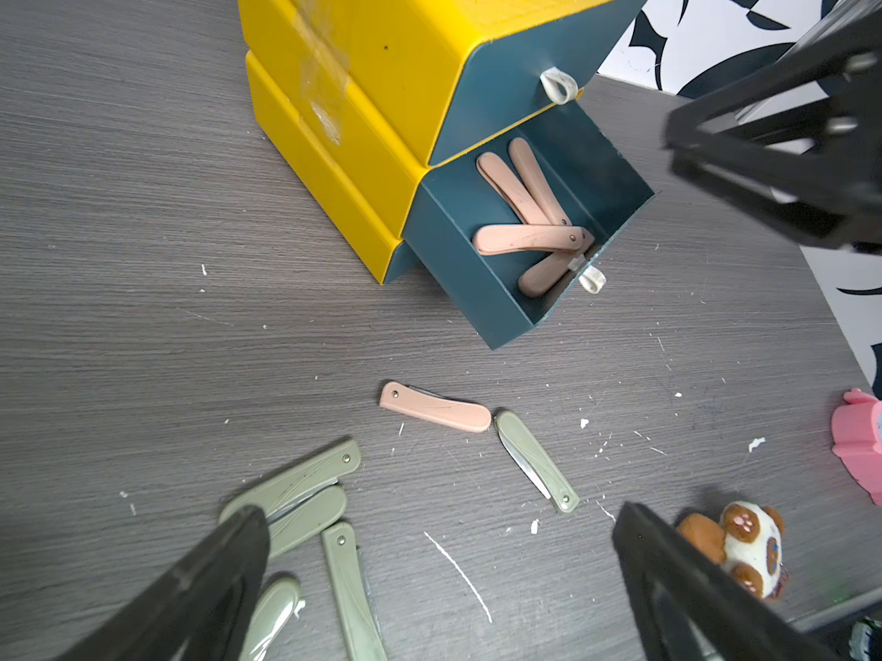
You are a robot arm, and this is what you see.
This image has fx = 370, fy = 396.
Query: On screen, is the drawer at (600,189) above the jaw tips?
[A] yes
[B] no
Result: [A] yes
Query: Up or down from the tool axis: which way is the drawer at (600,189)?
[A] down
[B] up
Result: [B] up
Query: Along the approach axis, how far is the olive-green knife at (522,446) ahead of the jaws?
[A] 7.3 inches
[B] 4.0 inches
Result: [A] 7.3 inches
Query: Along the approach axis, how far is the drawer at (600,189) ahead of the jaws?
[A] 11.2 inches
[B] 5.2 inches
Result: [A] 11.2 inches
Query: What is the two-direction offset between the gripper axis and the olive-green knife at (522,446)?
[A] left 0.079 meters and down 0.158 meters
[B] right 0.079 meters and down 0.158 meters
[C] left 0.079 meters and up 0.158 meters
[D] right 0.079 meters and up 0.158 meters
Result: [B] right 0.079 meters and down 0.158 meters
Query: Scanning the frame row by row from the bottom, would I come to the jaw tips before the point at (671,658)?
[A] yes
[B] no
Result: [B] no
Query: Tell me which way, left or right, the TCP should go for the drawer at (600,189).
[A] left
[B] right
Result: [B] right
